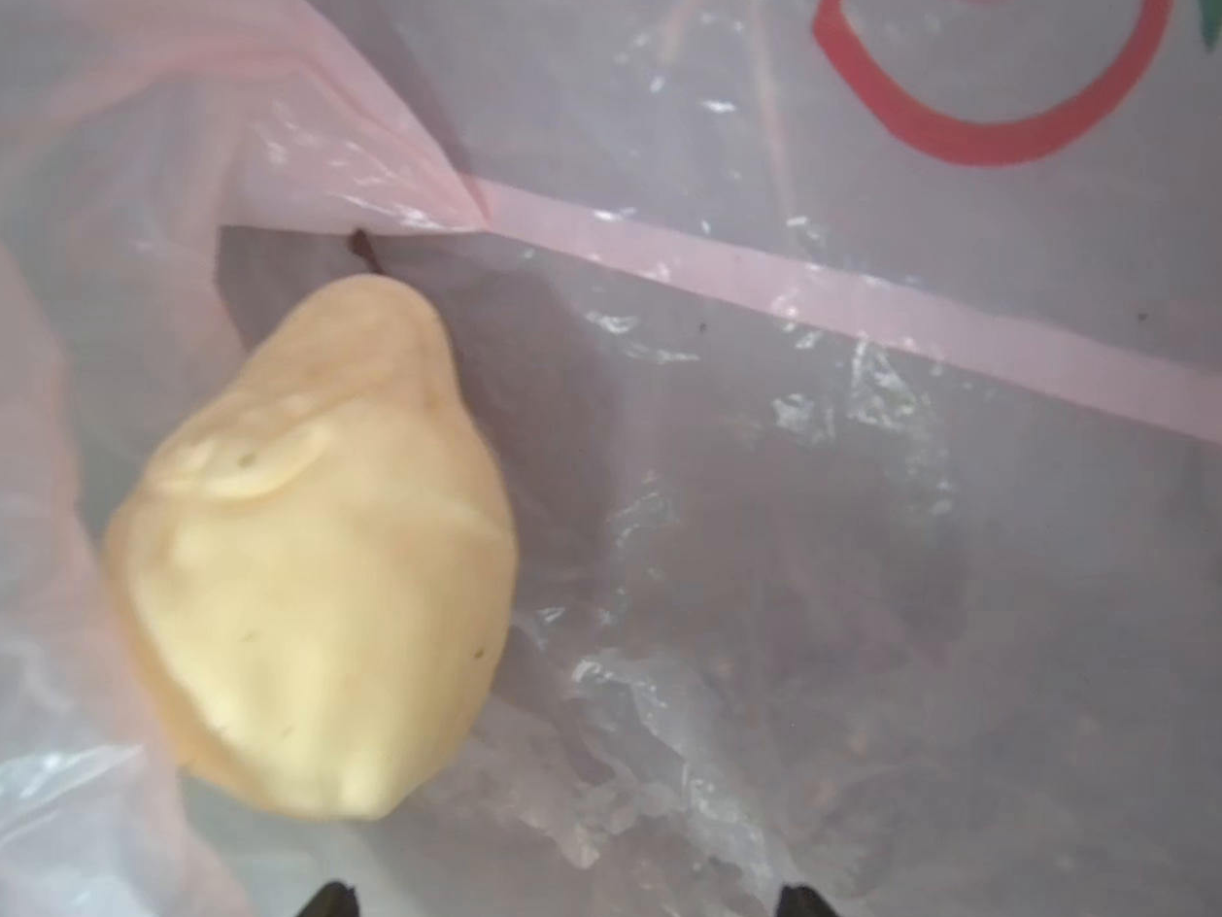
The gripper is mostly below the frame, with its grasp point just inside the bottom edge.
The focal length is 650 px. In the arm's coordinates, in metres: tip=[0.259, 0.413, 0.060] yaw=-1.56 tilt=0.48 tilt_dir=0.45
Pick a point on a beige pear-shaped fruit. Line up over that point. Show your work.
Beige pear-shaped fruit: at (283, 482)
Where the gripper would land: (628, 785)
Offset right in the picture ≈ -0.043 m
Offset up in the picture ≈ 0.058 m
Picture right, in the arm's axes = (cos(yaw), sin(yaw)) = (cos(-1.56), sin(-1.56)) = (0.011, -1.000)
Picture up, in the arm's axes = (-sin(yaw), cos(yaw)) = (1.000, 0.011)
Move = offset right × picture right + offset up × picture up = -0.043 × (0.011, -1.000) + 0.058 × (1.000, 0.011) = (0.058, 0.044) m
Goal = tip + move = (0.259, 0.413) + (0.058, 0.044) = (0.317, 0.457) m
Length of the move = √(0.058² + 0.044²) = 0.073 m
Lined up before the move (within 0.02 m)? 0.073 ≥ 0.02, so no
